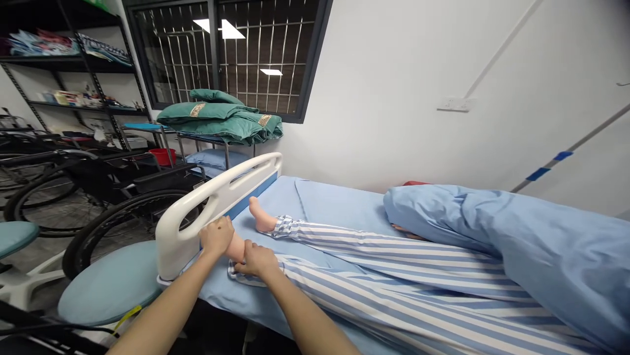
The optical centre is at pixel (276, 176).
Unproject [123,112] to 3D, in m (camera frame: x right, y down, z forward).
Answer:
(-1.800, -1.008, 1.798)

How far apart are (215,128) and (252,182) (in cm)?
66.7

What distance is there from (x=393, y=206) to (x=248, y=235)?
2.113 feet

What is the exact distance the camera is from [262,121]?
1.127 metres

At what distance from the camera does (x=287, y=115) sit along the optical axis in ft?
4.472

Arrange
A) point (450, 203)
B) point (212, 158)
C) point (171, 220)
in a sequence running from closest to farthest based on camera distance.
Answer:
point (171, 220), point (450, 203), point (212, 158)

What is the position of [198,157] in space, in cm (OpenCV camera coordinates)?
(-76.5, -25.2, 150.2)

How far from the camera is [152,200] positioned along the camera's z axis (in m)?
0.726

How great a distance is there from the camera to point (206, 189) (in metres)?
0.428

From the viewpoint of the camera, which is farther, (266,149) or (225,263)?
(266,149)

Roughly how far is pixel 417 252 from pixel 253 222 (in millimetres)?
560

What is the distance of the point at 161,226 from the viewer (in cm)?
35.2

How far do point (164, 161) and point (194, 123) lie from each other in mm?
913

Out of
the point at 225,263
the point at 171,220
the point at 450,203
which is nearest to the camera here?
the point at 171,220

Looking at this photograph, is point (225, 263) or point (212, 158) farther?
point (212, 158)

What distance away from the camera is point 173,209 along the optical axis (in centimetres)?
36.1

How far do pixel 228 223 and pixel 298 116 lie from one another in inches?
49.58

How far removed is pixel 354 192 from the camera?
37.85 inches

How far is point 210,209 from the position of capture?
48.1cm

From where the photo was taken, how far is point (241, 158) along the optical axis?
171.9cm

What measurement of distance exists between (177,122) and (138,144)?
1.170 meters

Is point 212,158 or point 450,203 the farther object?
point 212,158

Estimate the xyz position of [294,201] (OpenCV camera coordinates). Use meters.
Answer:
(0.100, 0.173, 0.809)
